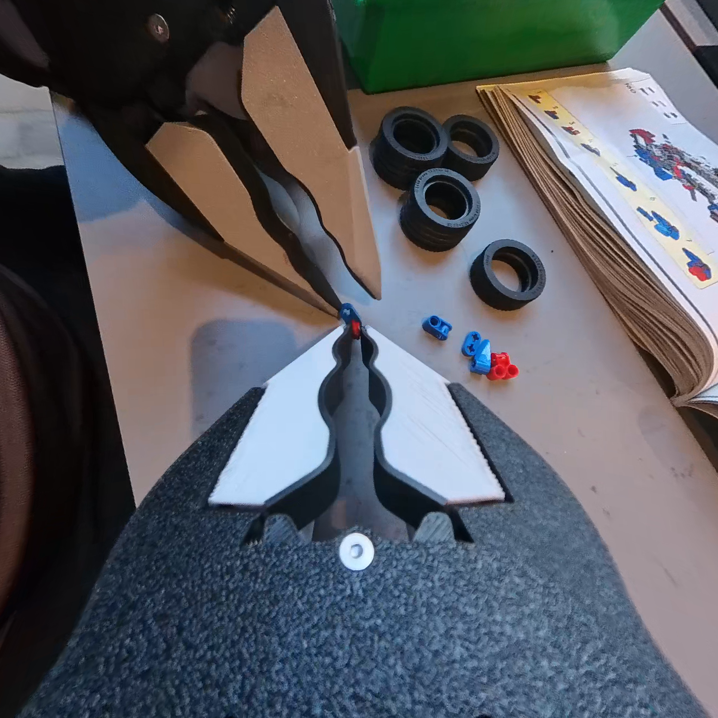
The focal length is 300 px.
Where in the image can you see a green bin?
(485, 35)

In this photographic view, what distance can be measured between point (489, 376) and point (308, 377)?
0.114 m

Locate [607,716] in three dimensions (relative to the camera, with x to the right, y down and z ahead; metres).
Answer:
(0.030, 0.043, 0.036)

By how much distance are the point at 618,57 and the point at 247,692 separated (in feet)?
1.633

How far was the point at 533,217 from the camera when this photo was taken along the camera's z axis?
213 mm

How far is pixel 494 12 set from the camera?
192 millimetres

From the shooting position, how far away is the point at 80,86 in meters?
0.102

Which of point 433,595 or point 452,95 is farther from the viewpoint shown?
point 452,95

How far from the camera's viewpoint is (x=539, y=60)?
247mm

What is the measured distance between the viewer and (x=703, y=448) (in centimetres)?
18.9

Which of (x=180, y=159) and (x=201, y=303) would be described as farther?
(x=201, y=303)

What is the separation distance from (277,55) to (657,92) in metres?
0.381

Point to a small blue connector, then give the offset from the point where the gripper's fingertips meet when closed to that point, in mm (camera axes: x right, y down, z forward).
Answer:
[347,312], offset (-6, -11, 9)

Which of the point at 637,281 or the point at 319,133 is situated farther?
the point at 637,281

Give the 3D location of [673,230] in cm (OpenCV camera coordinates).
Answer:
(19.8, -8.1, 19.0)

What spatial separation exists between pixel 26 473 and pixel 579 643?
0.800ft

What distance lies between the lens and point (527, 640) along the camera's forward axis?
0.042m

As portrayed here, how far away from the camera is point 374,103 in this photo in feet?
0.694

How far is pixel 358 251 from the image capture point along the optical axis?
13.0cm

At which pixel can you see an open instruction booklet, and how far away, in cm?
[621, 202], 19.2 cm
